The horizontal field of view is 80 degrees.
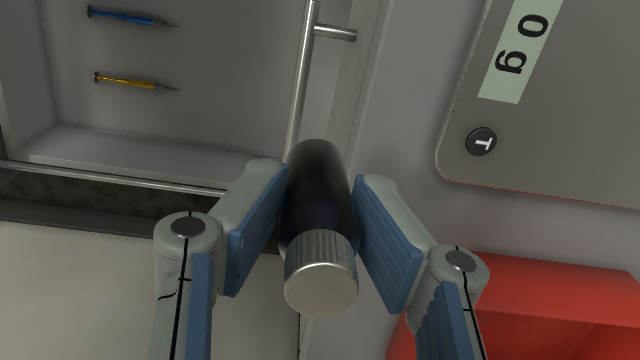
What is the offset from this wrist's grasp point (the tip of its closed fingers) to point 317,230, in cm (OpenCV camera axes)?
(0.0, 0.3, -2.3)

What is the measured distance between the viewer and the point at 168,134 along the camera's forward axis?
616 mm

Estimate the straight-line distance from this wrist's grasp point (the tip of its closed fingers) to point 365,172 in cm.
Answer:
13.3

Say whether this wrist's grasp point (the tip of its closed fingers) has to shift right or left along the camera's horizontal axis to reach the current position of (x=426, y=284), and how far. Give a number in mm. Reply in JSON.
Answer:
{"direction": "right", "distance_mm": 28}

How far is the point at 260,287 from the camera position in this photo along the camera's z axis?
3.243 ft

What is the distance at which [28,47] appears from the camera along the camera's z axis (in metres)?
0.51

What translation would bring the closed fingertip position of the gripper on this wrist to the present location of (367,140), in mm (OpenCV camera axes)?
(31, -35, 117)

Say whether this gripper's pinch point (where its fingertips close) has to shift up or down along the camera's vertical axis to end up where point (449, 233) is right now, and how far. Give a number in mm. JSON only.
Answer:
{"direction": "down", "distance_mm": 29}

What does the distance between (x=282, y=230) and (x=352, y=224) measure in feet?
0.07

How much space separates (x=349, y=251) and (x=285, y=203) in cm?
2.9

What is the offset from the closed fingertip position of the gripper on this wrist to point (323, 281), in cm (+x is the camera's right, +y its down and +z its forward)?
(0.2, 1.5, -3.2)

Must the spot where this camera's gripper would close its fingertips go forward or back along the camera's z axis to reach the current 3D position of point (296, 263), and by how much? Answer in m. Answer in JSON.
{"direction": "back", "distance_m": 0.031}

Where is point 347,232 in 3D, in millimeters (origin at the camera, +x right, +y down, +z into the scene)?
(8, 15, 108)

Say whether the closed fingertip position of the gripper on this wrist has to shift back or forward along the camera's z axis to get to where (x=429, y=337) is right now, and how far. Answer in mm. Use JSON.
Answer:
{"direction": "back", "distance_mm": 37}

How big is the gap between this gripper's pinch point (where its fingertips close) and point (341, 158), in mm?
29

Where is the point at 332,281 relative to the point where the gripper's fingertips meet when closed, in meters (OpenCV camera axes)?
(0.004, 0.015, -0.032)

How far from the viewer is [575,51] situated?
20.2 cm

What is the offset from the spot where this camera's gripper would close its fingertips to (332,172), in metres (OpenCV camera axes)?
(0.005, -0.013, 0.002)

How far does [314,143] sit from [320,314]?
0.222 ft

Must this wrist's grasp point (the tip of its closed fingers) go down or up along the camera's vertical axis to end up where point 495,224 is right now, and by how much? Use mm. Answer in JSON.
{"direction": "down", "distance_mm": 22}
